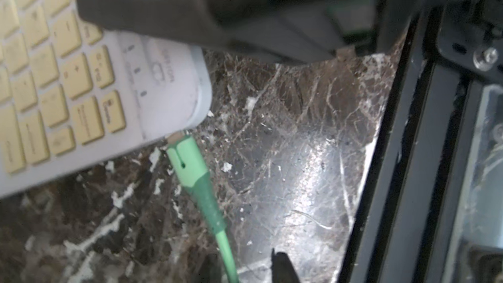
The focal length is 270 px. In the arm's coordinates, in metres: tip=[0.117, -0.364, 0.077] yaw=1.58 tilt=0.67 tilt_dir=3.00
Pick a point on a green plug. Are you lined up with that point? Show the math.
Green plug: at (183, 150)
Where the gripper would land, going straight down: (232, 229)
Offset right in the image ~ -0.022 m
Offset up in the image ~ 0.038 m
Image right, in the arm's axes = (cos(yaw), sin(yaw)) = (cos(1.58), sin(1.58)) = (-0.009, 1.000)
Image up, in the arm's axes = (-sin(yaw), cos(yaw)) = (-1.000, -0.009)
Move = offset right * image right + offset up * image up = -0.022 * (-0.009, 1.000) + 0.038 * (-1.000, -0.009) = (-0.038, -0.022) m
Target = tip + move = (0.117, -0.364) + (-0.038, -0.022) = (0.079, -0.386) m
Distance to move = sqrt((-0.038)**2 + (-0.022)**2) = 0.044 m
Lined up (within 0.02 m)? 0.044 >= 0.02, so no
